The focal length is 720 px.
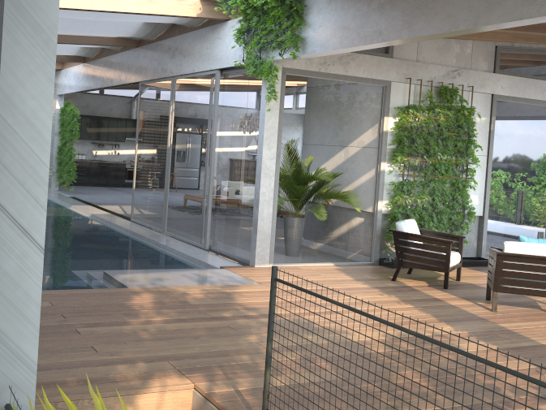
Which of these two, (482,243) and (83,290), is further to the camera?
(482,243)

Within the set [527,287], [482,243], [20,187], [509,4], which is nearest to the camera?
[20,187]

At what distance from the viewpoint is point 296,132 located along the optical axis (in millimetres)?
9688

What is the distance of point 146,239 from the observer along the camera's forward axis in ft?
39.0

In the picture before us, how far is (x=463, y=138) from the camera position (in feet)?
36.5

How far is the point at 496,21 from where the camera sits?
594cm

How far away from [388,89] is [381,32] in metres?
3.11

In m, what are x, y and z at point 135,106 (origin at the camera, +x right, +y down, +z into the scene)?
(-4.64, -3.30, 23.89)

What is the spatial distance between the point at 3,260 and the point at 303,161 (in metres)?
8.08

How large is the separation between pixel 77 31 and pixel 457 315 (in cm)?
836

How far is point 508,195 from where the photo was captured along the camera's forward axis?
11.7 meters

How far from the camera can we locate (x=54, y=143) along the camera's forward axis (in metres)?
20.4

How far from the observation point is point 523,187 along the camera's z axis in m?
11.9

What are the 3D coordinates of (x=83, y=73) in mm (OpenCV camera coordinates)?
(-4726, -3281, 17648)

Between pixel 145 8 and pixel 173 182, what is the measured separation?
337 centimetres

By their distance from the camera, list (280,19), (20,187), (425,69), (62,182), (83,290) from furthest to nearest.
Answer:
1. (62,182)
2. (425,69)
3. (280,19)
4. (83,290)
5. (20,187)

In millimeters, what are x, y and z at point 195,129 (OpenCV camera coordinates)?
(-1230, -1203, 11387)

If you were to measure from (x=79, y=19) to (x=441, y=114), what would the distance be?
18.5 ft

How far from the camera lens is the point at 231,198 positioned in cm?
1039

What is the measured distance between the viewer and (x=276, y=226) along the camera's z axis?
9684 millimetres

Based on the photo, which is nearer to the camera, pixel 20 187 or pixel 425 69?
pixel 20 187

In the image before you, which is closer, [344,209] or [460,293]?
[460,293]

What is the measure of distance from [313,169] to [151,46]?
5107 millimetres
